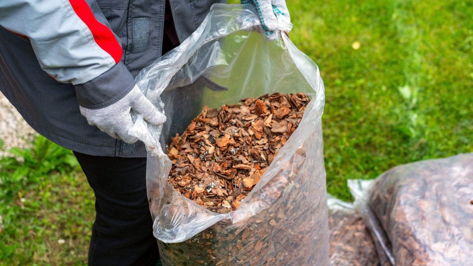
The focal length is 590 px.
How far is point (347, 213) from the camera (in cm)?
173.3
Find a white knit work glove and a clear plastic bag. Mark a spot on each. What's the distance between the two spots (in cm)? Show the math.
White knit work glove: at (122, 115), depth ≈ 110.3 cm
Clear plastic bag: at (286, 178), depth ≈ 117.5 cm
Difference in the image plane ≈ 33.8 cm
Depth difference = 117.5 − 110.3 = 7.2 cm
Distance = √(difference in the image plane² + depth difference²) = √(33.8² + 7.2²) = 34.6 cm
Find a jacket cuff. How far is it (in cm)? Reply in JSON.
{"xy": [105, 88], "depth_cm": 106.7}
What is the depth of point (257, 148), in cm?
127.7
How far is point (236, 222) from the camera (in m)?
1.130
